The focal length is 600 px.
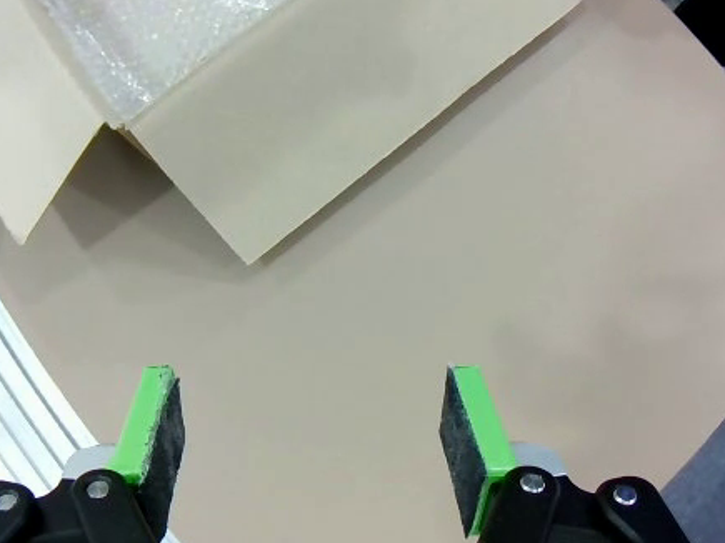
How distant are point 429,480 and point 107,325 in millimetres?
265

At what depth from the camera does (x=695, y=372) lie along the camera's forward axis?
1.401 feet

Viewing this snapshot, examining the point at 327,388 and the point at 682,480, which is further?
the point at 682,480

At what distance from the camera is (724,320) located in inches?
17.00

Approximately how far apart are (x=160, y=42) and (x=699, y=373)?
19.96 inches

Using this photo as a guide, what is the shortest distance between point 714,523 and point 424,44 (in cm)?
144.2

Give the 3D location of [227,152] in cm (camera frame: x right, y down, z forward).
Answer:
(-8.6, -7.5, 37.2)

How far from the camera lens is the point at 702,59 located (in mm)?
456

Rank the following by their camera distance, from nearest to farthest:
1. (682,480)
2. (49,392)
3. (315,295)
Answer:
(315,295), (49,392), (682,480)

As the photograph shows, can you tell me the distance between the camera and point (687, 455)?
1.373ft

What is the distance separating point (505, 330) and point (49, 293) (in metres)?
0.350

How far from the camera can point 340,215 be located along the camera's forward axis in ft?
1.431

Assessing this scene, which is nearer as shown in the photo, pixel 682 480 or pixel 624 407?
pixel 624 407

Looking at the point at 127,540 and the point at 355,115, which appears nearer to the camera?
the point at 127,540

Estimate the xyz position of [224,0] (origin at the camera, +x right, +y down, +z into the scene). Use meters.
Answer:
(-0.112, -0.218, 0.444)

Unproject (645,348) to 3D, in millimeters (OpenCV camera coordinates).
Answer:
(219, 62, 429)

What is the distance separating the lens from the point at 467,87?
42.0 cm

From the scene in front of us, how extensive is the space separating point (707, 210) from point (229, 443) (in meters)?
0.421

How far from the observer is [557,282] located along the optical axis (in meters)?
0.434

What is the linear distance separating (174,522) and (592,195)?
40.6 centimetres

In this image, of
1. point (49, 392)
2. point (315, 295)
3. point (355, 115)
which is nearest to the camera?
point (355, 115)

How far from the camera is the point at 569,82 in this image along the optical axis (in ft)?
1.476

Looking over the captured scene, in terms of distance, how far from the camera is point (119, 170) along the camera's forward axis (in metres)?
0.438
